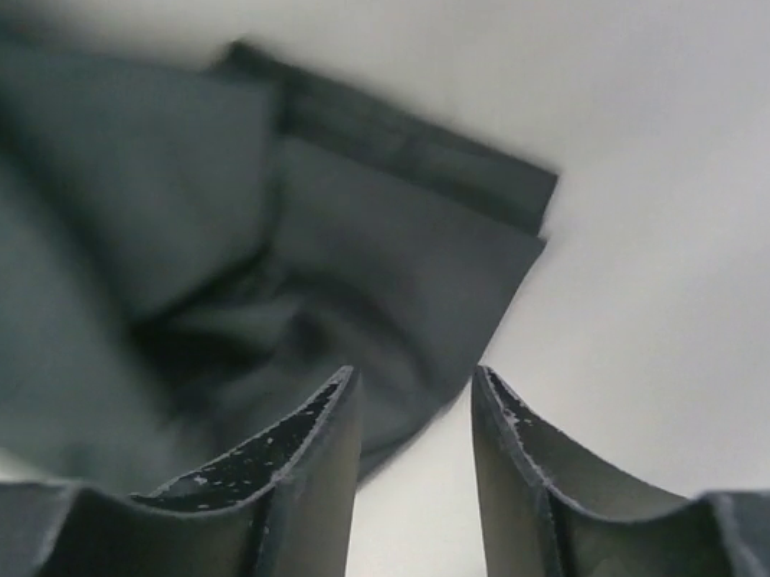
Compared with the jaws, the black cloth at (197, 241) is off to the left.
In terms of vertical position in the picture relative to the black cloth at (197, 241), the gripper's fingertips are further down.
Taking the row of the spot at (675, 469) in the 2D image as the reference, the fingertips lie above it.
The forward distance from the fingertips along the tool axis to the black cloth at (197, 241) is 6.8 cm.
